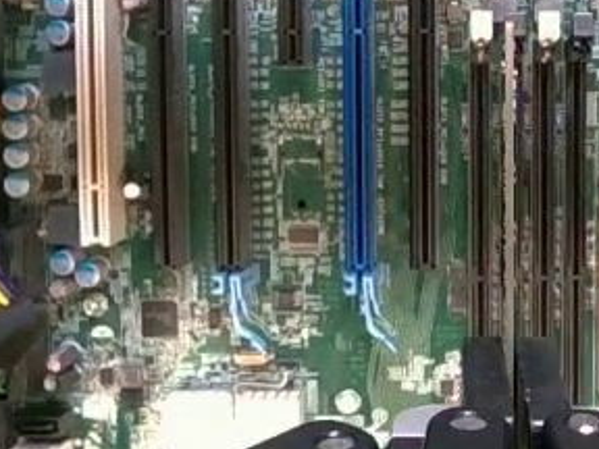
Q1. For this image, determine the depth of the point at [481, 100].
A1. about 251 mm

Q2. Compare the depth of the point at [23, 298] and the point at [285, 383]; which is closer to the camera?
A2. the point at [23, 298]

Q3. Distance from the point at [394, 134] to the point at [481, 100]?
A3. about 30 mm

